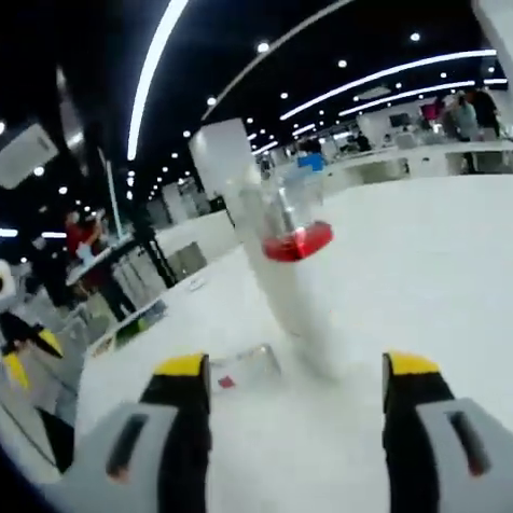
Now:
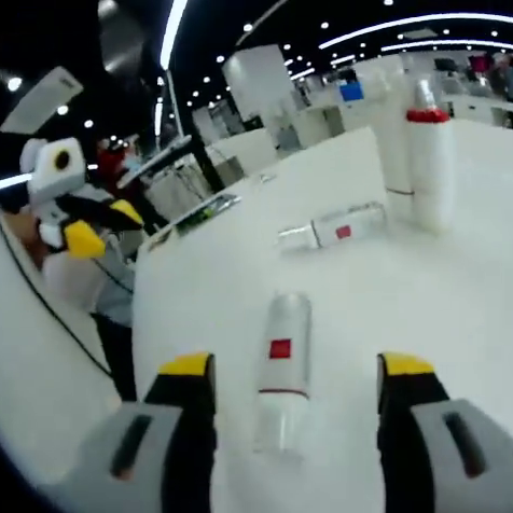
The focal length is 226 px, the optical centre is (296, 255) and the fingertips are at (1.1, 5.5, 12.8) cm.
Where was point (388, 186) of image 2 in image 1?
[281, 324]
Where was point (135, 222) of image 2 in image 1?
[58, 353]
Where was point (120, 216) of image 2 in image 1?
[46, 345]
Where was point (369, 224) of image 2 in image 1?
[254, 375]
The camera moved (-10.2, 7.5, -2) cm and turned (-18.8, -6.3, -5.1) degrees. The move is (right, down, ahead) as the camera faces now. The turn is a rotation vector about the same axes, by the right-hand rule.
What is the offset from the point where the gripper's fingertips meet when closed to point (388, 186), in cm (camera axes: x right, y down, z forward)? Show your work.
Same point in image 1: (281, 324)
Lens distortion: too large to triangulate
Depth ≈ 24.4 cm
Right of the camera ≈ 10.9 cm
Down from the camera ≈ -8.2 cm
From the fingertips = (right, down, depth) - fingertips = (10.9, -8.2, 24.4) - (1.1, 5.5, 12.8) = (9.8, -13.7, 11.6) cm
If I closed now, would that point be between the fingertips? no
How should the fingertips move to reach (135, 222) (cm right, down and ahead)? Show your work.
Same point in image 1: (58, 353)
Lens distortion: too large to triangulate
Depth ≈ 18.2 cm
Right of the camera ≈ -16.2 cm
Down from the camera ≈ -3.3 cm
From the fingertips = (right, down, depth) - fingertips = (-16.2, -3.3, 18.2) - (1.1, 5.5, 12.8) = (-17.3, -8.8, 5.4) cm
If I closed now, would that point be between the fingertips? no
